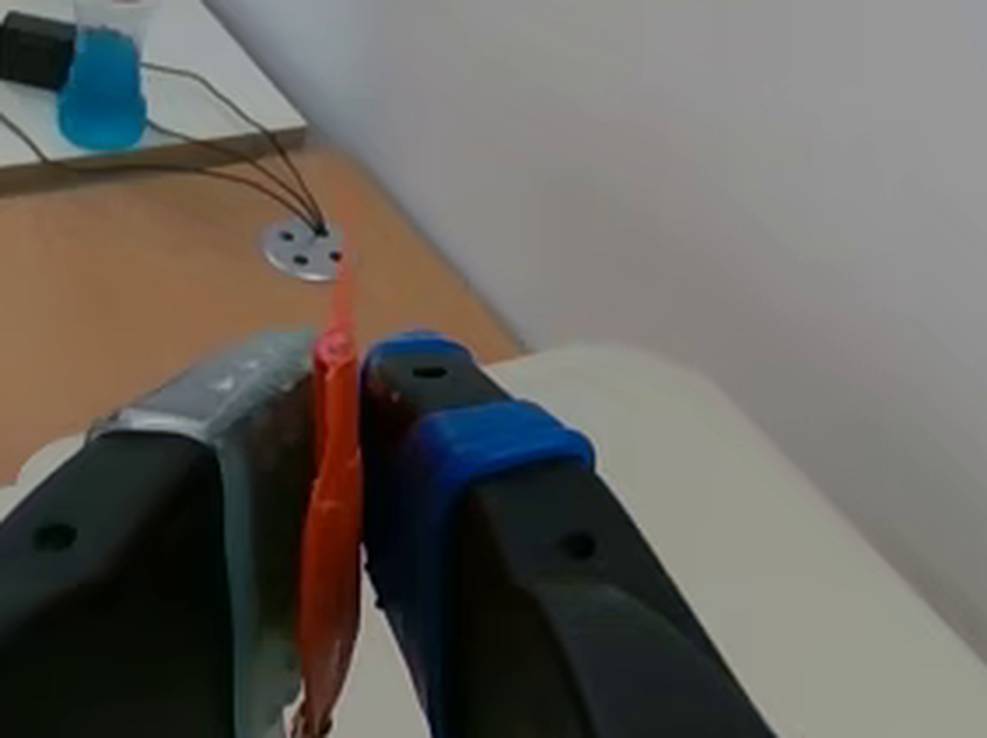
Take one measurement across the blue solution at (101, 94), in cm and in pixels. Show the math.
True size ~ 9.3 cm
Opposite edges: (101, 29), (101, 148)
Size in the image = 148 - 29 = 119 px
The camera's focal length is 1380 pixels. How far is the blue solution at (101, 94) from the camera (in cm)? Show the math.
Depth = focal length * true size / size in the image = 1380 * 9.3 / 119 = 107.8 cm
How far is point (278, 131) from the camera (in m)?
1.165
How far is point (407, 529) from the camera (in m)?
0.110
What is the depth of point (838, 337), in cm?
80.1
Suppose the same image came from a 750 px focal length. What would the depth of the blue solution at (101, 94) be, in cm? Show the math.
Depth = focal length * true size / size in the image = 750 * 9.3 / 119 = 58.6 cm
